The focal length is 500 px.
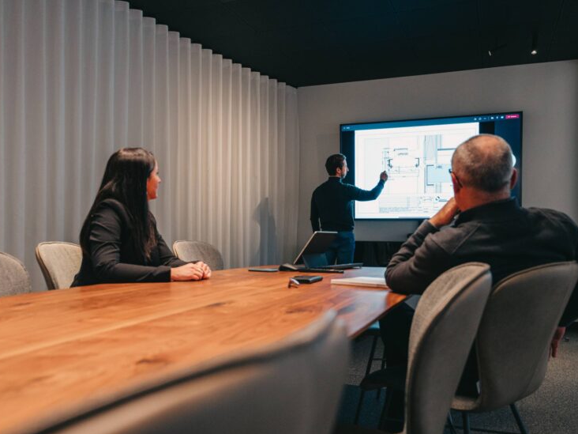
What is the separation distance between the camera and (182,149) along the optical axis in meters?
4.38

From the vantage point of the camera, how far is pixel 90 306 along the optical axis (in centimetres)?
136

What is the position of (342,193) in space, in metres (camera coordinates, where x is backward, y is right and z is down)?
(-4.93, 0.53, -0.23)

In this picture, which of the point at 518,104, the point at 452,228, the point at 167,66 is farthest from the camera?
the point at 518,104

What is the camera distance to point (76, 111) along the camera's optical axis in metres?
3.46

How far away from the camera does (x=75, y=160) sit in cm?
344

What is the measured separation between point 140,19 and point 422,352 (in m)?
3.82

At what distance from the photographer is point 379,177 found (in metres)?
5.43

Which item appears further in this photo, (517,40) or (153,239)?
(517,40)

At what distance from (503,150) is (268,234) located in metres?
4.15

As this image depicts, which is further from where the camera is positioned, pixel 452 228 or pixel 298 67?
pixel 298 67

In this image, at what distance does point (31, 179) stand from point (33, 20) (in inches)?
38.6

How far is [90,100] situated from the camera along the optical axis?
356 cm

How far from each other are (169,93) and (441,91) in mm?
2856

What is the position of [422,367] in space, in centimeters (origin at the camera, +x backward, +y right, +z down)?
(-79, 22, 24)

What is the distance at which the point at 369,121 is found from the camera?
5.62 meters

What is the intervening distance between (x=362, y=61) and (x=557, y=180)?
227 cm

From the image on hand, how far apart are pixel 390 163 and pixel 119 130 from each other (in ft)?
9.37

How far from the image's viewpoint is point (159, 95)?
4.19 meters

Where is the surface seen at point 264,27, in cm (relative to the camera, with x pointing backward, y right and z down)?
(-423, -20, -158)

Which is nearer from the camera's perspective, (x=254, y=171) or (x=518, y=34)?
(x=518, y=34)

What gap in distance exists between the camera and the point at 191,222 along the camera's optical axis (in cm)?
446

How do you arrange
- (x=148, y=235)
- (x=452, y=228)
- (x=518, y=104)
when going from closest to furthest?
(x=452, y=228), (x=148, y=235), (x=518, y=104)
